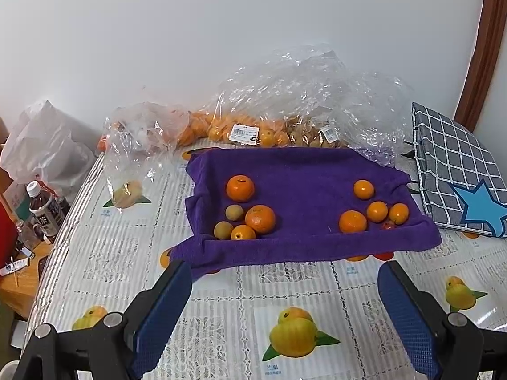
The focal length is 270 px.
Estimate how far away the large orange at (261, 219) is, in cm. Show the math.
Real size ≈ 4.2 cm
Opposite edges: (249, 209), (273, 228)
Size in pixels = √((273 - 249)² + (228 - 209)²) = 31 px
Depth = focal length × real size / size in pixels = 270 × 4.2 / 31 = 36.6 cm
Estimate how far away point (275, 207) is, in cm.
42.1
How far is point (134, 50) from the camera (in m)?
0.489
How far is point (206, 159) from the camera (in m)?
0.448
